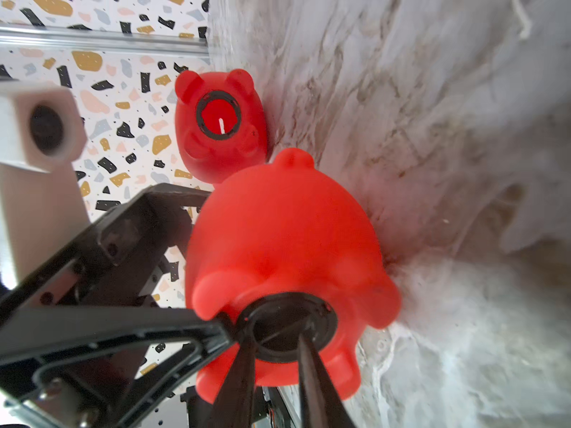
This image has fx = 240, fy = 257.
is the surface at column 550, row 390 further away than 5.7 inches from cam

no

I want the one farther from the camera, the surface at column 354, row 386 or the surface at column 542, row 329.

surface at column 354, row 386

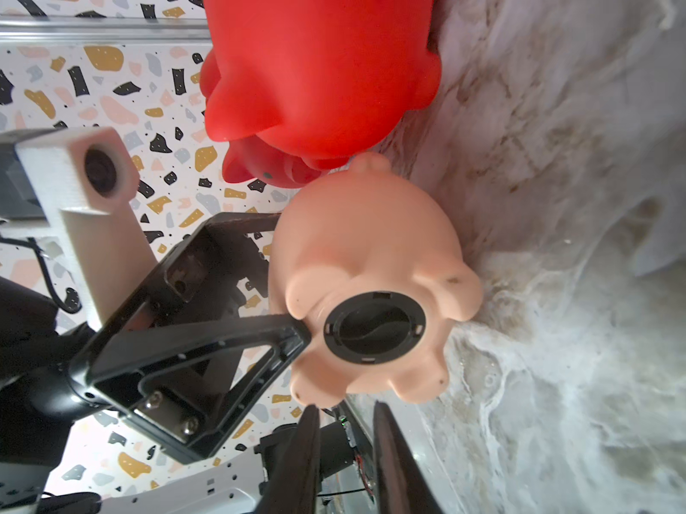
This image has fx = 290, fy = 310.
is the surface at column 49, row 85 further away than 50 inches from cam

no

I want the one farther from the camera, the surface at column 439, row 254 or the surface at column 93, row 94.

surface at column 93, row 94

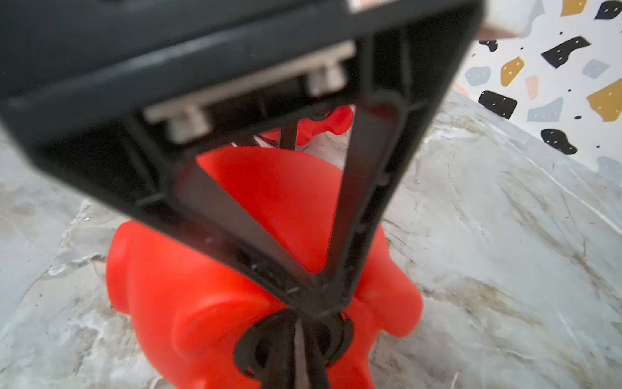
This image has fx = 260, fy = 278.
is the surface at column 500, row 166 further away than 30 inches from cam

no

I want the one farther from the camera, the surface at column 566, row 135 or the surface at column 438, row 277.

surface at column 566, row 135

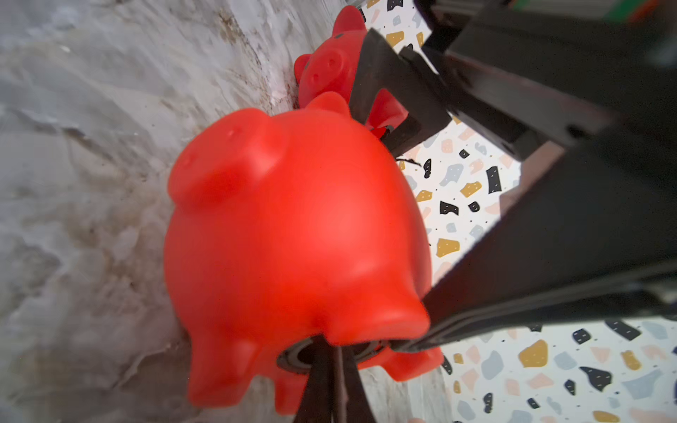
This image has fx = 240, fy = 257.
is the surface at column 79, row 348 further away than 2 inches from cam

yes

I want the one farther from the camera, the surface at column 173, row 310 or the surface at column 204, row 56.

surface at column 204, row 56

